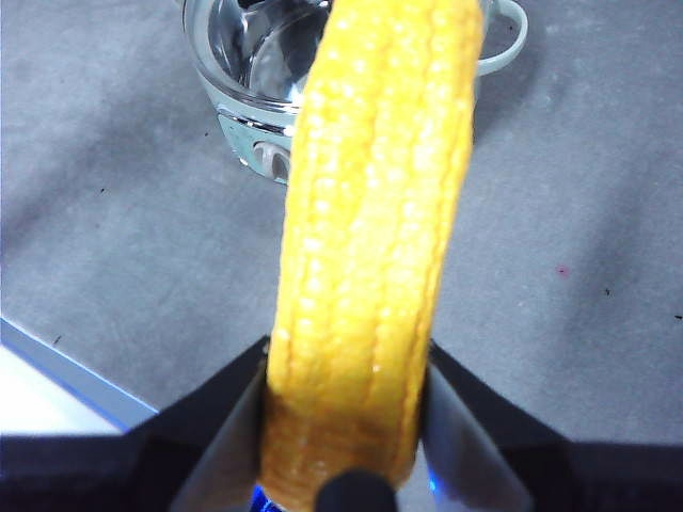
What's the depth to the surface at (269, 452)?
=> 10.6cm.
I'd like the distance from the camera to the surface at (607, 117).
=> 44.7cm.
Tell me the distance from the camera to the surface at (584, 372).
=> 36.5cm.
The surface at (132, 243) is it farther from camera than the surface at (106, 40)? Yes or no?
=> No.
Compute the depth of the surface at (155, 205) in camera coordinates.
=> 48.4cm.
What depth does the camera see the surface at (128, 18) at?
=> 59.9cm.
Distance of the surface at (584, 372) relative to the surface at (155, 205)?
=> 41.4cm.
